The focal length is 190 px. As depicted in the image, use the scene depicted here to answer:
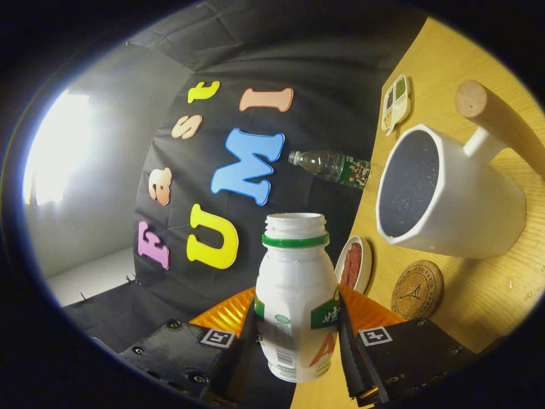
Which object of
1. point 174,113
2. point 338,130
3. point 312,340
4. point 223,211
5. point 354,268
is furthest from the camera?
point 174,113

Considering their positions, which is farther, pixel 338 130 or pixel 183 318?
pixel 183 318

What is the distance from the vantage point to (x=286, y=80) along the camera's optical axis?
77.9cm

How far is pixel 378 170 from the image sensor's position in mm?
292

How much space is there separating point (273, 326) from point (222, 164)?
2.827 feet

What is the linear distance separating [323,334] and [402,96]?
481mm

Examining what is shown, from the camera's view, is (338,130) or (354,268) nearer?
(354,268)

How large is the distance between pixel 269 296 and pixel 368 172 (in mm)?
290

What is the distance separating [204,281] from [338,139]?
39.64 inches

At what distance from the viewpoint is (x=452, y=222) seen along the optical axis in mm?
50

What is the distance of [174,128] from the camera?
3.249 ft

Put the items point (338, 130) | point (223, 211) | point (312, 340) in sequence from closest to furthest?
point (312, 340)
point (338, 130)
point (223, 211)

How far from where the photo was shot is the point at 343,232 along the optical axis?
680 mm

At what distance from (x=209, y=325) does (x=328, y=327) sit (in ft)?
0.234

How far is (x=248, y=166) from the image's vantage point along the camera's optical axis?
0.817 metres

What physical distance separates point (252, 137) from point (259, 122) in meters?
0.098

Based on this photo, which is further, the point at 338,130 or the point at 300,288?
the point at 338,130

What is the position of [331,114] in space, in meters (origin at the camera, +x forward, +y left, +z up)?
(0.721, -0.247, 0.472)

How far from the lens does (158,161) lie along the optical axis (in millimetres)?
1011

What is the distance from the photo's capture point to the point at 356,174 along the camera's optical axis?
0.976ft

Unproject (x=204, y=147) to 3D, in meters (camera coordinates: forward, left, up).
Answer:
(0.900, 0.370, 0.343)

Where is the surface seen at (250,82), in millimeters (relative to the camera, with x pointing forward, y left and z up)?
(839, 161, 792)

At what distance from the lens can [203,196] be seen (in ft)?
2.880
